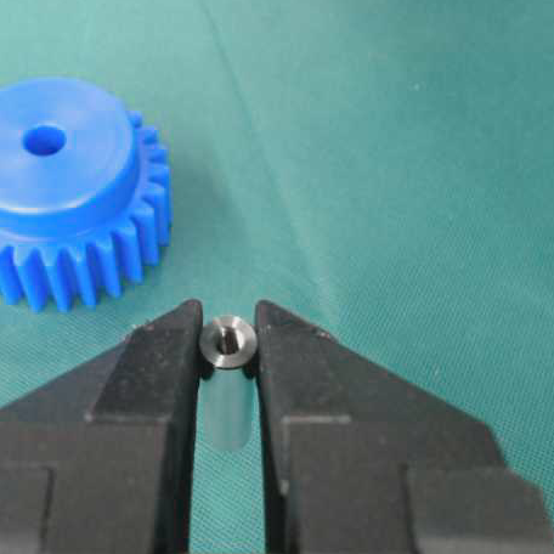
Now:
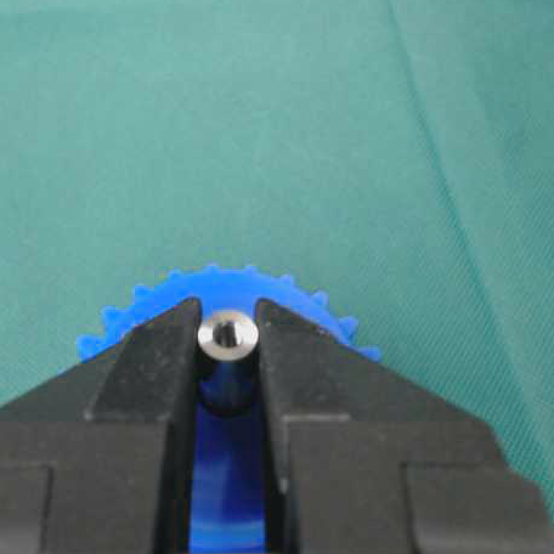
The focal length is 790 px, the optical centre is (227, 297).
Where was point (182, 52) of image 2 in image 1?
out of view
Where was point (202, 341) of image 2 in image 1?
moved
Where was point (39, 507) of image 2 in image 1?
on the gripper
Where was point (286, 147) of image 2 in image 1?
[106, 31]
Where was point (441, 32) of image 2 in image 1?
out of view
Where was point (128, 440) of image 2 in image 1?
on the gripper
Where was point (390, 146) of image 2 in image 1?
[183, 24]
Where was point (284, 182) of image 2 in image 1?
[106, 54]
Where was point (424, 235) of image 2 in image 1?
[207, 78]
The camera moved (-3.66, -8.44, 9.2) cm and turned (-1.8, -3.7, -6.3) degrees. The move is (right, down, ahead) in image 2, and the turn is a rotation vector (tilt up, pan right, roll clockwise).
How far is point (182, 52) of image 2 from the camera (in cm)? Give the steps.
Same point in image 1: out of view, so can't triangulate
Estimated depth ≈ 27.7 cm
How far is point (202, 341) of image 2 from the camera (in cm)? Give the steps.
Same point in image 1: it moved, so can't triangulate
Estimated depth ≈ 13.5 cm
